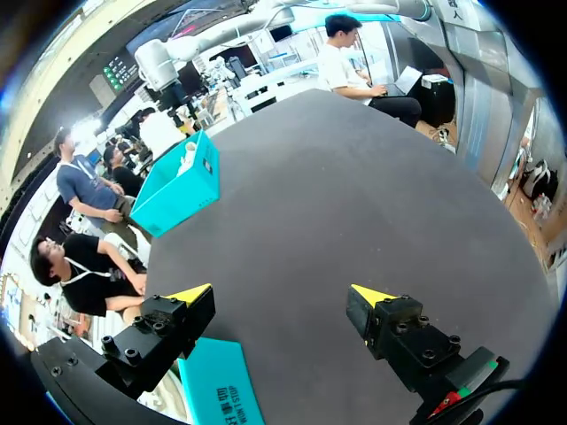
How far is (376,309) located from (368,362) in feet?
0.720

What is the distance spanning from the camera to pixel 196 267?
0.420m

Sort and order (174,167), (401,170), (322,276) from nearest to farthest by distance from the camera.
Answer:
(322,276) → (401,170) → (174,167)

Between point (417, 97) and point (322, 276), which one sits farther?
point (417, 97)

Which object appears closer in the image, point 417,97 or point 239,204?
point 239,204

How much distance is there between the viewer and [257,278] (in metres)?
0.346

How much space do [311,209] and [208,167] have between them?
38.5 cm

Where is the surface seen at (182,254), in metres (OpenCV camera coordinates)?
(-0.281, 0.107, 0.470)

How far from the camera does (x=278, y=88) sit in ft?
12.867

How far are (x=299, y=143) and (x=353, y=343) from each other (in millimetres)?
559

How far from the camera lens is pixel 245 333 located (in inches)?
11.15

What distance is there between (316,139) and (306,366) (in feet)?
1.933

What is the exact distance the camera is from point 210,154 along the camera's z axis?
657 millimetres

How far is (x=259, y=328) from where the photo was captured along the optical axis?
28.3 centimetres

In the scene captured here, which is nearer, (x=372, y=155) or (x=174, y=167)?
(x=372, y=155)

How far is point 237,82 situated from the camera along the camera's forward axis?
9.065ft

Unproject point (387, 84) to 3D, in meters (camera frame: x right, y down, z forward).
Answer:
(0.897, -1.119, 1.101)

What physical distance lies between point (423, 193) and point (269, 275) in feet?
1.181

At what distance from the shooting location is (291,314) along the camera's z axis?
11.02 inches

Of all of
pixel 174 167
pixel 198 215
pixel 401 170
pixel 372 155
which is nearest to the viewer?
pixel 401 170

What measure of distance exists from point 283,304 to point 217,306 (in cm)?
14.3

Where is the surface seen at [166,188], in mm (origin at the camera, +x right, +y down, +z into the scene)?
(-328, -82, 462)

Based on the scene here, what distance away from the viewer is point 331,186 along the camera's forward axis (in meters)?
0.416
